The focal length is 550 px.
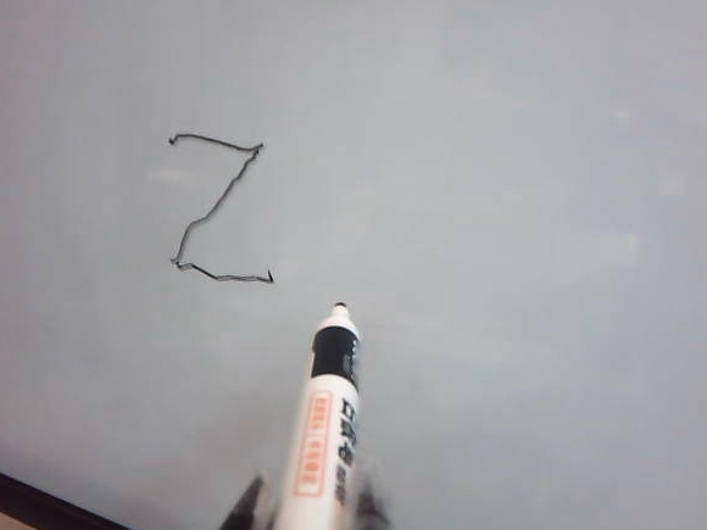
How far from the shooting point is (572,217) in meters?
0.314

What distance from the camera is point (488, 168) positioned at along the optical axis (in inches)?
12.99

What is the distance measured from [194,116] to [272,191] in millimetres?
83

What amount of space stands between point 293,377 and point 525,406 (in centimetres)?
17.1

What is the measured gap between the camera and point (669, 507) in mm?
321

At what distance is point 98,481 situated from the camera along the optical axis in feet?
1.763

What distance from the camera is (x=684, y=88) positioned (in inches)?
11.16

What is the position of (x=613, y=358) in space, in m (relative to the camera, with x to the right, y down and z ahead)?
(0.149, 0.054, 0.317)

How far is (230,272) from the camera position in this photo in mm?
421

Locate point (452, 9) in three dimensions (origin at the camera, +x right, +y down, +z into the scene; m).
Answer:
(0.058, -0.149, 0.324)

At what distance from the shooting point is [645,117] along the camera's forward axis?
29.3 cm

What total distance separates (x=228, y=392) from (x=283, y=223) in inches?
6.00

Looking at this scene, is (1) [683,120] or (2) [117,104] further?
(2) [117,104]

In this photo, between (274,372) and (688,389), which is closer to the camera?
(688,389)

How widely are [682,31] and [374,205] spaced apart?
19.1cm

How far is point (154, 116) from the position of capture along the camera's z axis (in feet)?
1.387

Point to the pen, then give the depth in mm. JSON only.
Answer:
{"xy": [321, 444], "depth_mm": 110}
